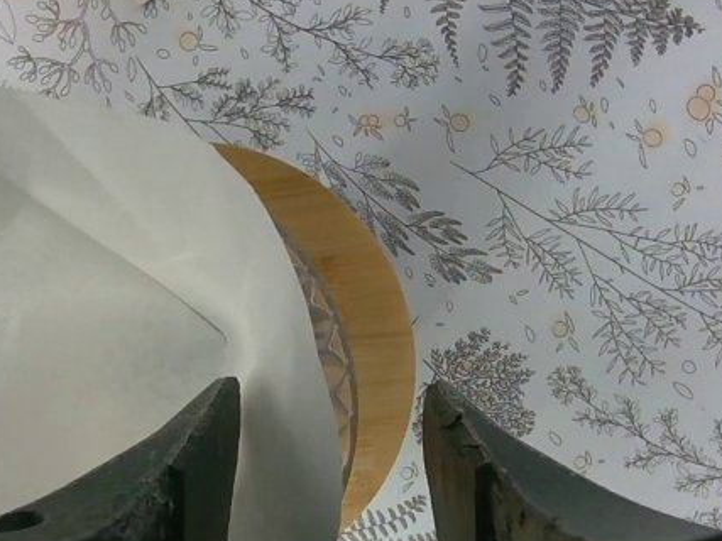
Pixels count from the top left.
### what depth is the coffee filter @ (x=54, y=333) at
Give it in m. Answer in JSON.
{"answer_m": 0.141}

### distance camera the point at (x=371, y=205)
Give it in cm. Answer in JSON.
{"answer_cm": 31.8}

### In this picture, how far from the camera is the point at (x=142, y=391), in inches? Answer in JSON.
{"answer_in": 6.0}

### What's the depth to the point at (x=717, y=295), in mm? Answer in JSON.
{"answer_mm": 310}

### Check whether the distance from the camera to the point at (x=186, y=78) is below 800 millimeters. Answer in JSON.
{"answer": true}

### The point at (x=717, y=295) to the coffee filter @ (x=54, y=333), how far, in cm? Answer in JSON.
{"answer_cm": 28.7}

